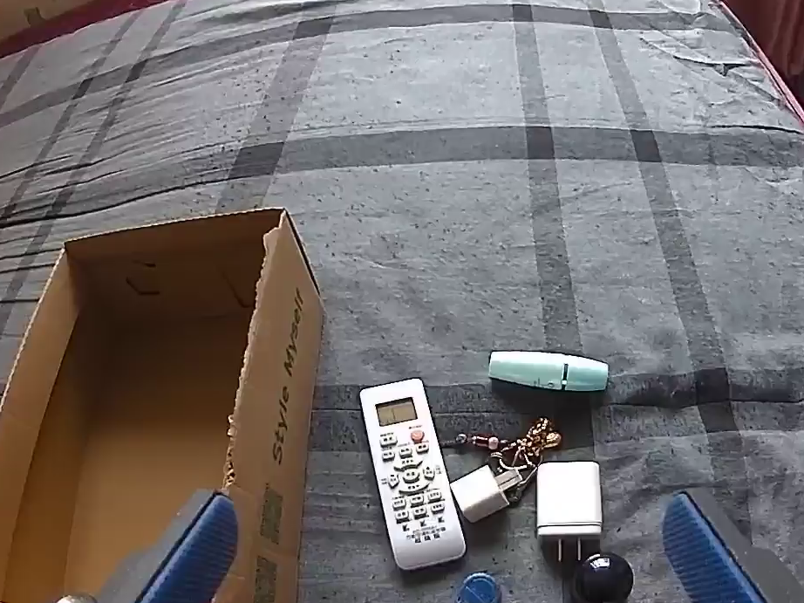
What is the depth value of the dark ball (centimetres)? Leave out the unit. 29.1
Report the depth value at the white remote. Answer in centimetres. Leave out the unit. 34.9
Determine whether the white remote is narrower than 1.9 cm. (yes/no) no
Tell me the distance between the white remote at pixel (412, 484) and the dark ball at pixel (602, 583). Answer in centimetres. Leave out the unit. 13.9
